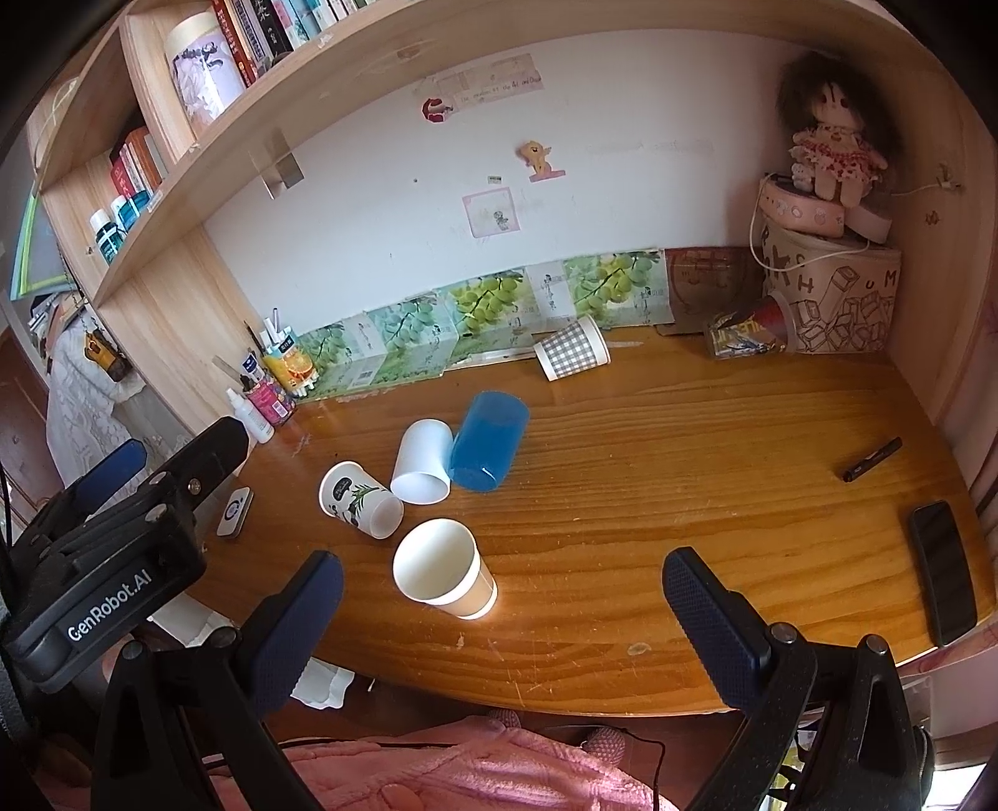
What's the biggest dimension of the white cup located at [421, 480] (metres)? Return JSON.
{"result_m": 0.098}
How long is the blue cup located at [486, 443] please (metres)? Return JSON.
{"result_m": 0.111}
